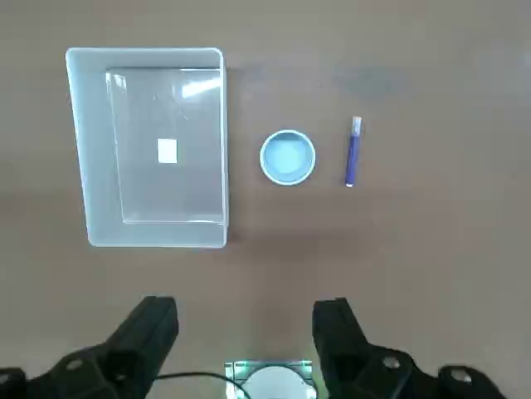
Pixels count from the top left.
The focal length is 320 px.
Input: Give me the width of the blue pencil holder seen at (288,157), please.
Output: 10.2 centimeters
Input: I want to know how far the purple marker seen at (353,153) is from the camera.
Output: 60.6 centimeters
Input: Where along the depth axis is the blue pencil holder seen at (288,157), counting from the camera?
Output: 61.4 centimeters
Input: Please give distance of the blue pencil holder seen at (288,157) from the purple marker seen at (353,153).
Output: 12.2 centimeters
